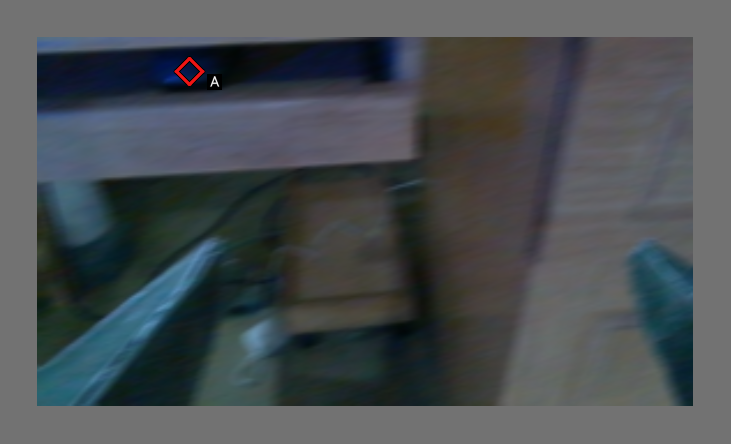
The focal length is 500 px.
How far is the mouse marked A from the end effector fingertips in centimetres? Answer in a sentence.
The distance separating the mouse marked A from the fingertips is 23.2 cm.
